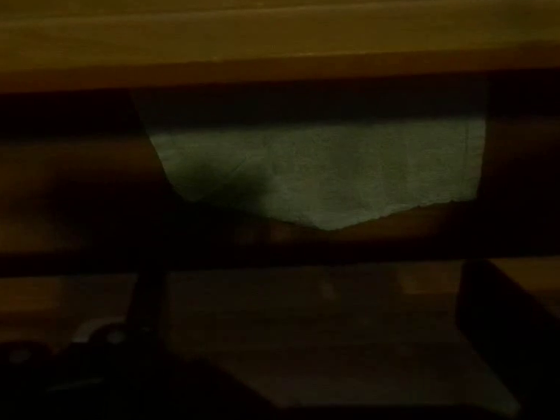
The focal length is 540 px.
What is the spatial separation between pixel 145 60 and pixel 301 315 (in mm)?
106

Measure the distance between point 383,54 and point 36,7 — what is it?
139 millimetres

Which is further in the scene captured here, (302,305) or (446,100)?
(446,100)

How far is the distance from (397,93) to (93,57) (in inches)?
7.93

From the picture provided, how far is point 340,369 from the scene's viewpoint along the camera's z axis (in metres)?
0.187

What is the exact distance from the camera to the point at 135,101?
33.3cm

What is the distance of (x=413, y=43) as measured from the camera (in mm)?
197

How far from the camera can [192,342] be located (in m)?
0.187

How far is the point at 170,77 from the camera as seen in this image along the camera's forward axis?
19.2cm

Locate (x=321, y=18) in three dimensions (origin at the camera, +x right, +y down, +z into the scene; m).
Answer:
(0.015, -0.072, 0.207)

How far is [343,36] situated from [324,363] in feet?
0.377

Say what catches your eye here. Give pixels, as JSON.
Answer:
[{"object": "pale sheet", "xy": [329, 168]}]

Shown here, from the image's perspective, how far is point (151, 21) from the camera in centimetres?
20.6

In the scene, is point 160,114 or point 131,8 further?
point 160,114

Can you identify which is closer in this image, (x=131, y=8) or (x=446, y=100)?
(x=131, y=8)

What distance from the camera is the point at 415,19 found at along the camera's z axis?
207mm

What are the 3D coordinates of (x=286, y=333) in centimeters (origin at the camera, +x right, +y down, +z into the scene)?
(0.2, 4.3, 19.3)

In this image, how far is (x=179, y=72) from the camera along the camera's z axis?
0.626 feet
